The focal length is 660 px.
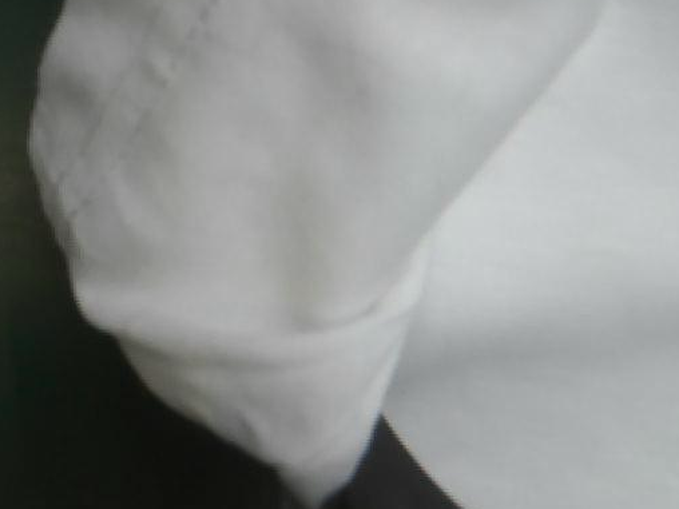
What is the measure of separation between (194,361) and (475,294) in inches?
1.97

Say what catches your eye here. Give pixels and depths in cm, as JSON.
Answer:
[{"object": "cloth", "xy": [286, 227], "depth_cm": 9.7}]

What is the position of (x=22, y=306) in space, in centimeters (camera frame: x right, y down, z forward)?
(-5.3, 0.9, 10.9)

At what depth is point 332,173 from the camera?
0.10m

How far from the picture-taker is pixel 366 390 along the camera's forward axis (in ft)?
0.34

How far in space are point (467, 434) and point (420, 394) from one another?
12 mm

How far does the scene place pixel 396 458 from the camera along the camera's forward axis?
0.09 m

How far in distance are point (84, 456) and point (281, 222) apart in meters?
0.06

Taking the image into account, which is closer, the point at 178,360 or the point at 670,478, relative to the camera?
the point at 178,360

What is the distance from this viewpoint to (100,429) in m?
0.12

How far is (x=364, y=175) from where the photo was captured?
0.10 meters

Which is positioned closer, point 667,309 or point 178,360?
point 178,360

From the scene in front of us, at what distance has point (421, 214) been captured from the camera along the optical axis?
0.11 m

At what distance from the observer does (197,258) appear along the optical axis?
94 mm

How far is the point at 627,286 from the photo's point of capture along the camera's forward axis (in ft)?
0.40

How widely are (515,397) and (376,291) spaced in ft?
0.12

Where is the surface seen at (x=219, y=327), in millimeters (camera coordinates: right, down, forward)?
(-17, 10, 93)
